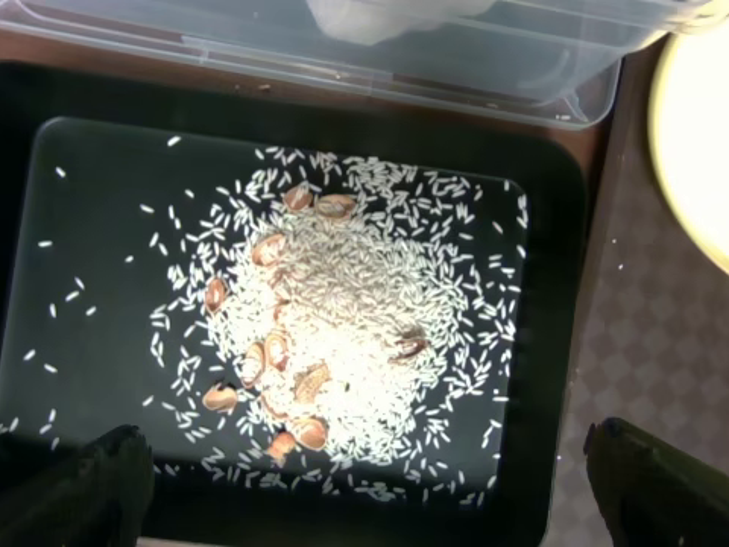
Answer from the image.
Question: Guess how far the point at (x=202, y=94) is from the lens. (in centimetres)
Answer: 22.0 centimetres

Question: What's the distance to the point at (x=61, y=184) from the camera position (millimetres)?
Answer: 239 millimetres

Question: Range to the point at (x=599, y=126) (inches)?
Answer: 9.9 inches

